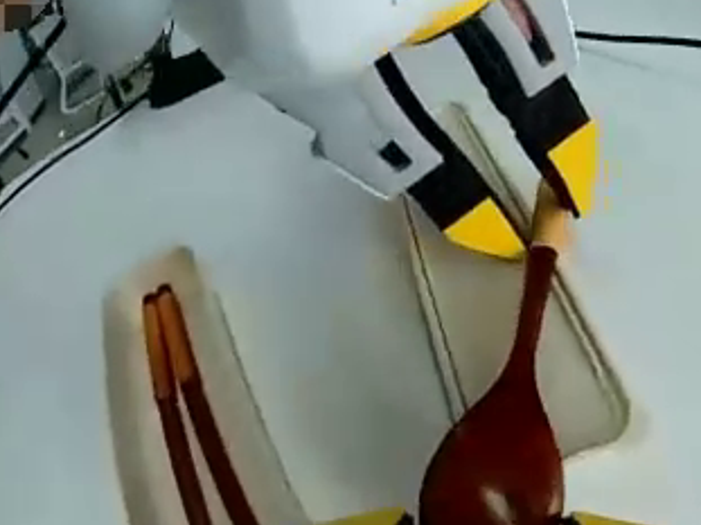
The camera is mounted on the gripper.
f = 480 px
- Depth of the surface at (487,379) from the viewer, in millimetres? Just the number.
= 152
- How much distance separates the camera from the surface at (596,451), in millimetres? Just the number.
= 121
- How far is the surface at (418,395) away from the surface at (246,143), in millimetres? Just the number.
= 232
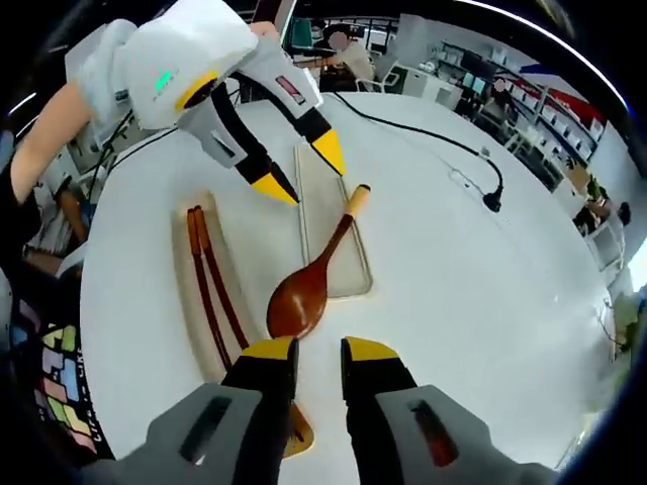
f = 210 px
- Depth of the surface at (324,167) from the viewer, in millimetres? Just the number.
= 272
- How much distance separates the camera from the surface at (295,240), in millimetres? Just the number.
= 198
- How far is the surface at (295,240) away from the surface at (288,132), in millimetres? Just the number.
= 232
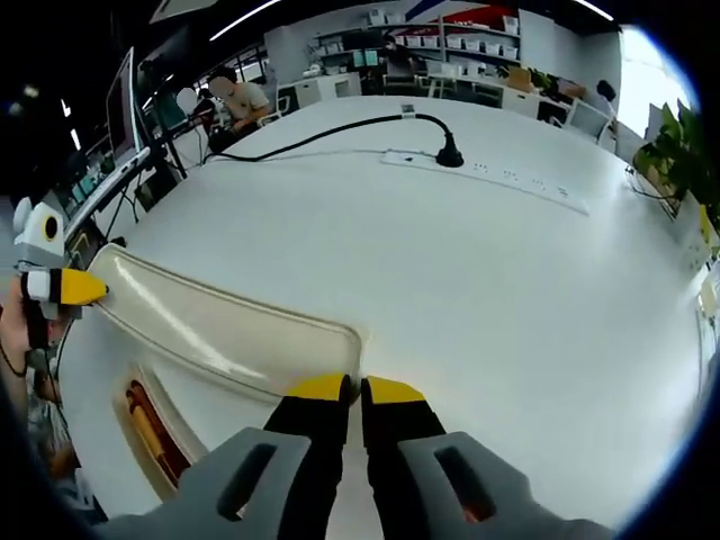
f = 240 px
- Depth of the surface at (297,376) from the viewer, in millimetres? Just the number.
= 120
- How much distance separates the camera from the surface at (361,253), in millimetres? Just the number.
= 185
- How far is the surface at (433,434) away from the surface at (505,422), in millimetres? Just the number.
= 74
